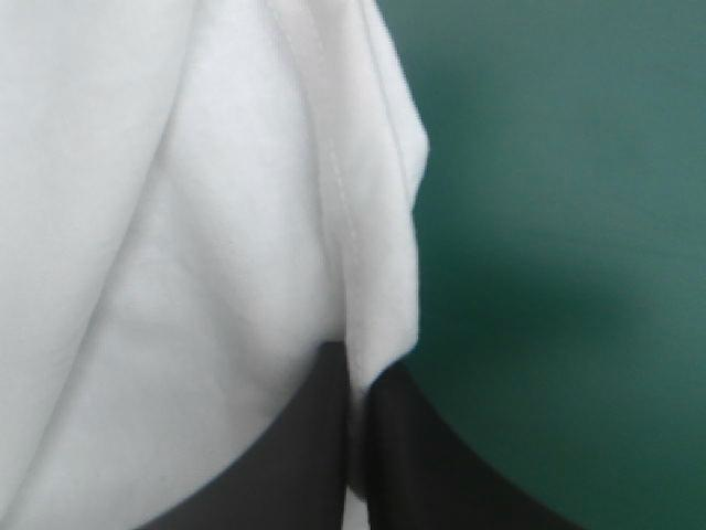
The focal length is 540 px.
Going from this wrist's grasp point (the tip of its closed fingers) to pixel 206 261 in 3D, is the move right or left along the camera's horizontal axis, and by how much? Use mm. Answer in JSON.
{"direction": "left", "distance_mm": 33}

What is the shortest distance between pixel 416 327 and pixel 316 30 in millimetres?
62

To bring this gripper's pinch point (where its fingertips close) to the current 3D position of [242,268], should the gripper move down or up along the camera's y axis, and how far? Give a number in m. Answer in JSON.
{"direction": "up", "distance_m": 0.026}

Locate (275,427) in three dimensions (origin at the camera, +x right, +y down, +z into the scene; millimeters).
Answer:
(-12, 29, 84)

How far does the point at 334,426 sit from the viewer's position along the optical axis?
0.085 meters

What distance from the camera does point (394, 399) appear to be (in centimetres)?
9.3

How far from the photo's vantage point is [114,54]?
0.107 m

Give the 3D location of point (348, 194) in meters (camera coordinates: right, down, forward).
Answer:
(-0.001, -0.009, 0.109)

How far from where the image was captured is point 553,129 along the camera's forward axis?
10.7 centimetres

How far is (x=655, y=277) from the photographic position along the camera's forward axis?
0.369 feet

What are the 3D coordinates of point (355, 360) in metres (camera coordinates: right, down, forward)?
(0.001, 0.024, 0.109)

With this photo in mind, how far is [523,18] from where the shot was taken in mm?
103

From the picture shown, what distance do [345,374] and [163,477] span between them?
0.066 metres

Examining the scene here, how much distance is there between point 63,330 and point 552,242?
4.26 inches

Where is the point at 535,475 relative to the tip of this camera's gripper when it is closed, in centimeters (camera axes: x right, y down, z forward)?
(4.1, 2.2, 0.4)

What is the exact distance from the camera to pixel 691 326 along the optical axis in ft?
0.375

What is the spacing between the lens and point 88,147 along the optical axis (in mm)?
112

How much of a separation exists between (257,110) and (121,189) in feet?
0.110

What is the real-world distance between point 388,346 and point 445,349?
16mm

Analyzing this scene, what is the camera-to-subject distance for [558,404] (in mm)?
121

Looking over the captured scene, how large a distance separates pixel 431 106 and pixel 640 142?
4.1 cm

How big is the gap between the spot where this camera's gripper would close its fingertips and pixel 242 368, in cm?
2.7
